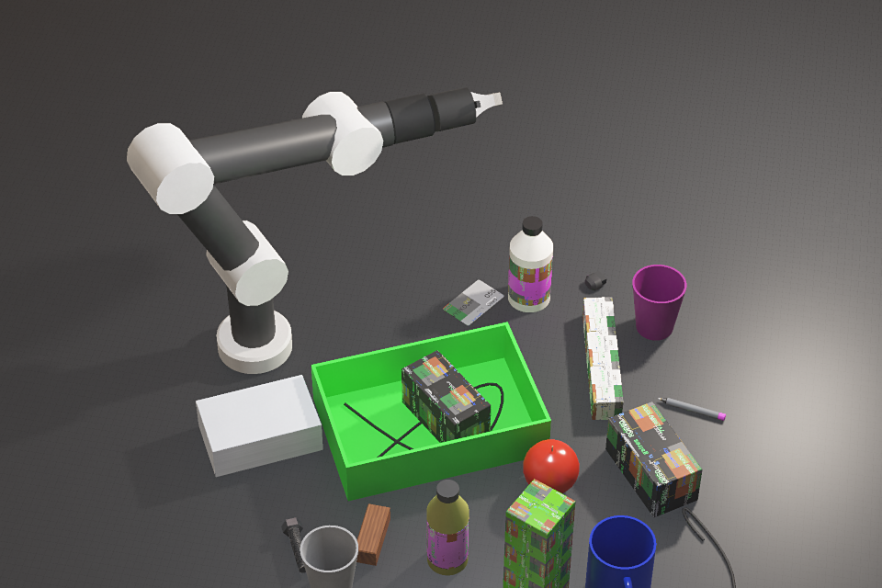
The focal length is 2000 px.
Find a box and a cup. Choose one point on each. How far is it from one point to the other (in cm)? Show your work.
Box: pixel (444, 399), depth ≈ 284.6 cm
Cup: pixel (657, 299), depth ≈ 305.6 cm
Offset across the image ≈ 35.6 cm
Depth offset = 305.6 − 284.6 = 21.0 cm
Distance = √(offset across the image² + depth offset²) = √(35.6² + 21.0²) = 41.3 cm
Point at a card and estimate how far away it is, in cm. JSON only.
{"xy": [473, 302], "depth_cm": 309.2}
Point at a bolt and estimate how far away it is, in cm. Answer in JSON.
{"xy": [295, 537], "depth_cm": 275.4}
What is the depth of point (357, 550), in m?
2.650
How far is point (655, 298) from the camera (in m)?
3.054
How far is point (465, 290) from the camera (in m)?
3.110
